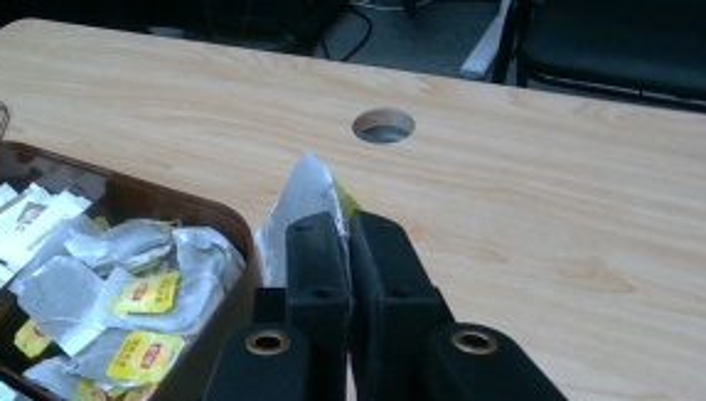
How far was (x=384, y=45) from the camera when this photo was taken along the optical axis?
1828 millimetres

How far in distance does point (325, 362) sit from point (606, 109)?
0.42 meters

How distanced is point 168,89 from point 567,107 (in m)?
0.35

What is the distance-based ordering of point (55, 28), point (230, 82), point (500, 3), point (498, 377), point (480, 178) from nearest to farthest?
point (498, 377) < point (480, 178) < point (230, 82) < point (55, 28) < point (500, 3)

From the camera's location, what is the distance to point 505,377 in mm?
66

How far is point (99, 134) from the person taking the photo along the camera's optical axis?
1.520ft

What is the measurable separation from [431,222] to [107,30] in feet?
1.61

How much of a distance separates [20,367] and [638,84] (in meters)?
0.81

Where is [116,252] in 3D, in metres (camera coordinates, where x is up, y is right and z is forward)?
(-0.028, -0.129, 0.278)

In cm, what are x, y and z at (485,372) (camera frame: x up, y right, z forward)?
(-2.1, 1.6, 6.7)

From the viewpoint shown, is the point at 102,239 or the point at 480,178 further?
the point at 480,178

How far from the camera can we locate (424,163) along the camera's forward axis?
0.41 metres

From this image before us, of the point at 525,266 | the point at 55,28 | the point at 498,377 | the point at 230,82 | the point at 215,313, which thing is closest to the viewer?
the point at 498,377

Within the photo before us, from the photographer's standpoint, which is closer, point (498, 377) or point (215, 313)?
point (498, 377)

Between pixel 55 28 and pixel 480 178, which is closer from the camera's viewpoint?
pixel 480 178

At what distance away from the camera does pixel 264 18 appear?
1650 mm

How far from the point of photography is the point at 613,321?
29.9 centimetres

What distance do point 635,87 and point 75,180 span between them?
742 mm

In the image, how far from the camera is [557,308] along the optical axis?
306 millimetres

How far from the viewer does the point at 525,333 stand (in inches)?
11.63

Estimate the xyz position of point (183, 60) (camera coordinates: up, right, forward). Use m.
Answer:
(0.147, -0.179, 0.554)

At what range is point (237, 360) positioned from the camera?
0.07 m

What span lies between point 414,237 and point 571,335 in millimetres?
106
